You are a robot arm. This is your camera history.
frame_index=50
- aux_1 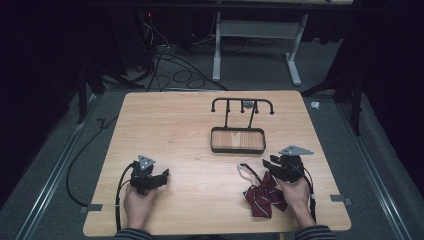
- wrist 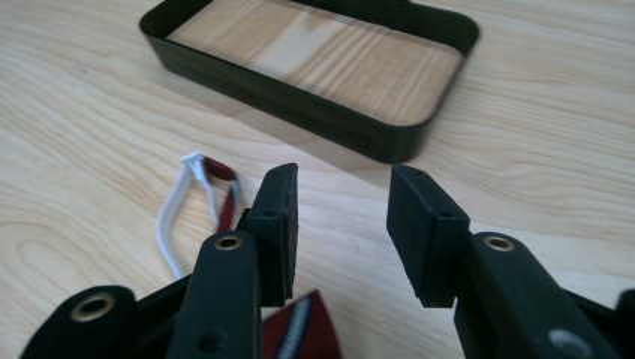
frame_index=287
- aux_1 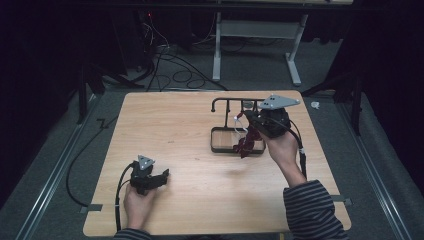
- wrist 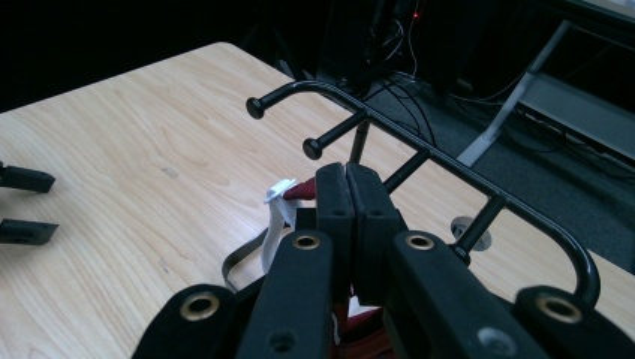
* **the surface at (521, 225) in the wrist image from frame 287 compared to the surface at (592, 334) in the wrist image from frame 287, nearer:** The surface at (592, 334) in the wrist image from frame 287
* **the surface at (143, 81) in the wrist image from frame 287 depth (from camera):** 51.0 cm
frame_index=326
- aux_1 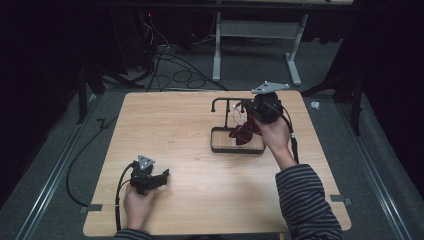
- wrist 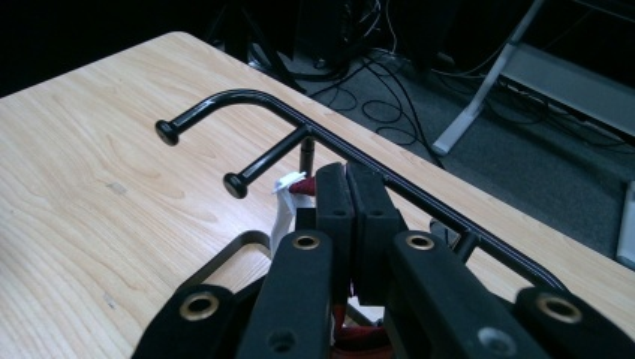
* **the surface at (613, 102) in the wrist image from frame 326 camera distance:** 120.9 cm
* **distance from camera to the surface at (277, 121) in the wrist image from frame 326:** 44.6 cm
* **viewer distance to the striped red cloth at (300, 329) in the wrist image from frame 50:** 13.1 cm
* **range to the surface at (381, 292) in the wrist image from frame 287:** 8.1 cm
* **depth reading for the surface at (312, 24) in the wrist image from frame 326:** 156.9 cm
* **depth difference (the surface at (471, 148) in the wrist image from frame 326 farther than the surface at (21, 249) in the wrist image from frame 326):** 111.0 cm
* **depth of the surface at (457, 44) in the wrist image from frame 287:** 150.0 cm
